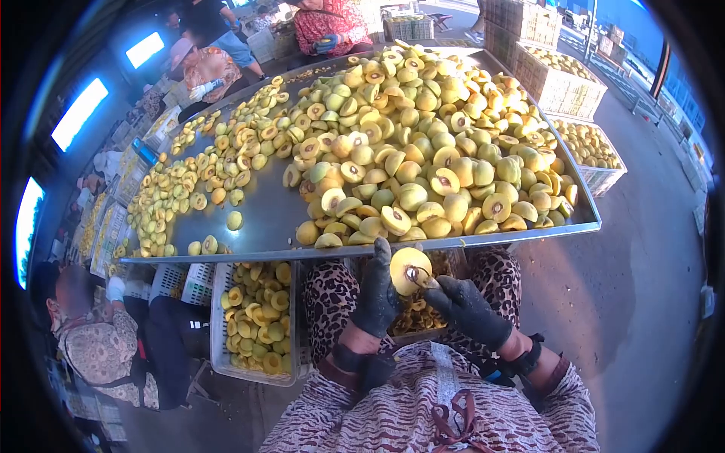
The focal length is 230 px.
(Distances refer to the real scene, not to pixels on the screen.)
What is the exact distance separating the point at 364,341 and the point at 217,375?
994 mm

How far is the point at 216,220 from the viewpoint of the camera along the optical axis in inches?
26.31

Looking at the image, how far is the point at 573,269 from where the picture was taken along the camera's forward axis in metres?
0.727

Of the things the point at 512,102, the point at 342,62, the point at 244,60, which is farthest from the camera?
the point at 244,60

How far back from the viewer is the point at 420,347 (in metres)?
0.435

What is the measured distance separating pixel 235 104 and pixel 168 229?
0.812 meters

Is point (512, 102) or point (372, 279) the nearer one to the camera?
point (372, 279)

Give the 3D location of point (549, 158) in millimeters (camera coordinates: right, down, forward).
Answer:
(505, -211, 481)

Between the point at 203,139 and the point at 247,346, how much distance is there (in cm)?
112.4

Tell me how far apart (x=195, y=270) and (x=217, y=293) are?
213 millimetres

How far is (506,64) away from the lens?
92.6 cm

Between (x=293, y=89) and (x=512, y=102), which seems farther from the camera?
(x=293, y=89)

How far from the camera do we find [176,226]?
73.0 centimetres

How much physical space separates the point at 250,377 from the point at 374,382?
48.9 cm

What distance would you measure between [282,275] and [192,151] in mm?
1029

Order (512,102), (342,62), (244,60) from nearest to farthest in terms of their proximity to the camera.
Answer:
1. (512,102)
2. (342,62)
3. (244,60)

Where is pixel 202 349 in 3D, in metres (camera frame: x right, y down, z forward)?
(-0.814, 0.561, 0.802)

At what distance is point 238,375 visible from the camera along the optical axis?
535 millimetres

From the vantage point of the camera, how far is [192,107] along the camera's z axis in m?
1.273

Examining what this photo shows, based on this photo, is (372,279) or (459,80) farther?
(459,80)

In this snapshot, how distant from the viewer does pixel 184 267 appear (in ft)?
3.079

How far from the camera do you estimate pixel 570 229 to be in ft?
1.335

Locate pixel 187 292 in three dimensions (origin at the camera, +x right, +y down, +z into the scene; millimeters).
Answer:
(-757, 244, 719)
